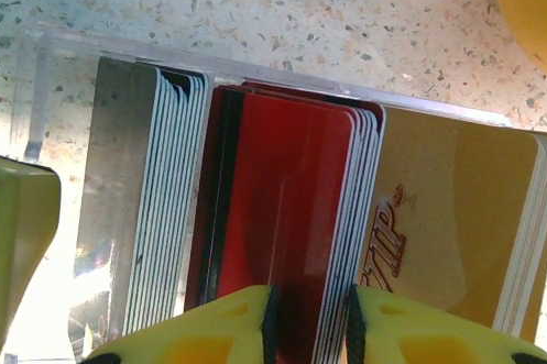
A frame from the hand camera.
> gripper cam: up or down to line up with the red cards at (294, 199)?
up
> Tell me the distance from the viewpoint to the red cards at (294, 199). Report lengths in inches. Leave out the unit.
3.5
